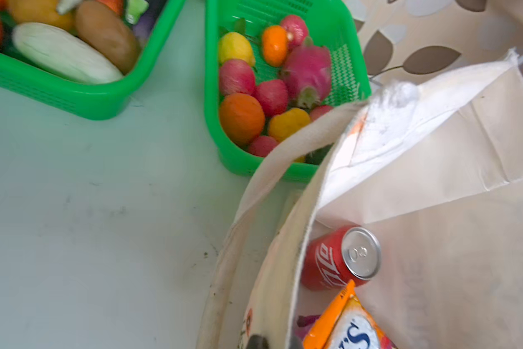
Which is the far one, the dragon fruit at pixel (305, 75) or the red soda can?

dragon fruit

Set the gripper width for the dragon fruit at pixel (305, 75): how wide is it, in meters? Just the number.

0.083

